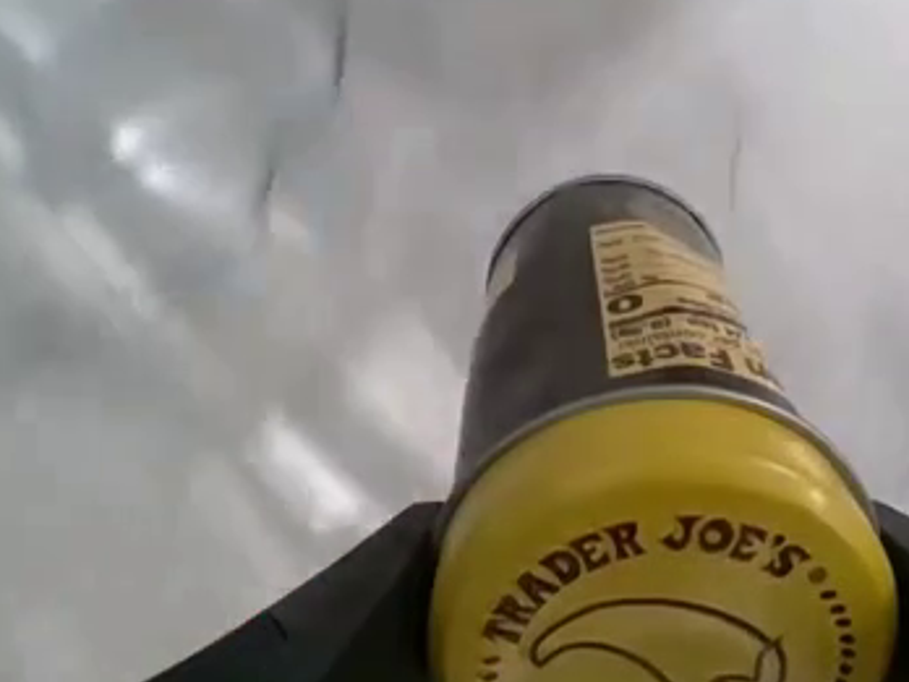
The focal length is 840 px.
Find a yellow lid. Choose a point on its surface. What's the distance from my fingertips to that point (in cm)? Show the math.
Where the fingertips would meet: at (651, 535), depth ~ 10.9 cm
Yellow lid: at (667, 589), depth ~ 8.3 cm
Ahead = object depth - fingertip depth = 8.3 - 10.9 = -2.6 cm
Right of the fingertips ~ -0.1 cm
Down from the fingertips ~ 0.1 cm
Straight-line distance = sqrt(ahead**2 + right**2 + down**2) = sqrt((-2.6)**2 + (-0.1)**2 + 0.1**2) = 2.6 cm
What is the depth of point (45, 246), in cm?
35.9
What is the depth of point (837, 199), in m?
0.37
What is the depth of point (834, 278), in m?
0.36
